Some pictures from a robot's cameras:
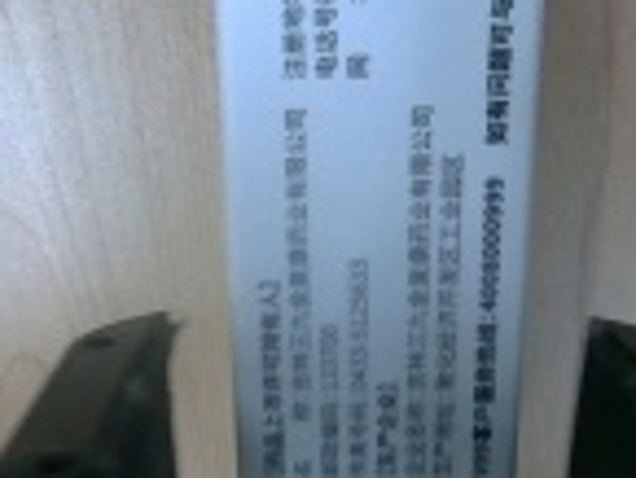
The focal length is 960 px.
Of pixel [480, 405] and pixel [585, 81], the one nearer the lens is pixel [480, 405].
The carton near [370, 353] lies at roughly 80 millimeters from the camera.
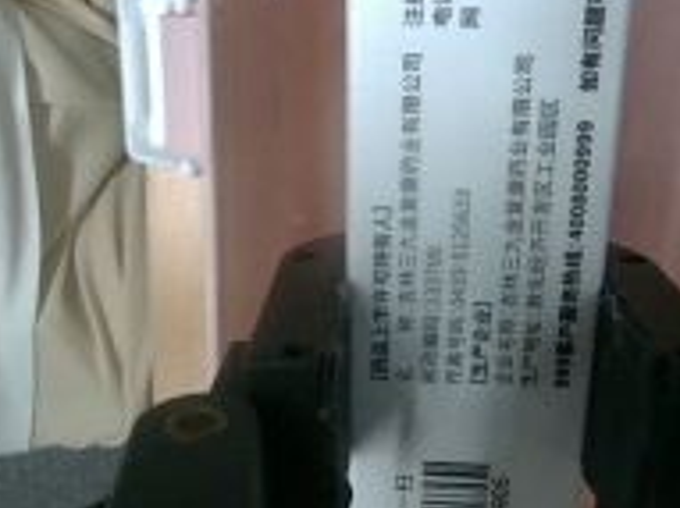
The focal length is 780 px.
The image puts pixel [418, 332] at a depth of 91 millimeters.
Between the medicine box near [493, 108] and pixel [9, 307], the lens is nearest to the medicine box near [493, 108].
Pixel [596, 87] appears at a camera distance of 81 millimeters.
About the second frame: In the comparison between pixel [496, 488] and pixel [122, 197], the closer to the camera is pixel [496, 488].
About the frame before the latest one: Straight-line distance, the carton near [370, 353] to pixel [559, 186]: 115 millimeters.
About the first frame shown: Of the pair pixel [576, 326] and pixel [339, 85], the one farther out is pixel [576, 326].
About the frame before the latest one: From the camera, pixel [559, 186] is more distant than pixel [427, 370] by 109 millimeters.
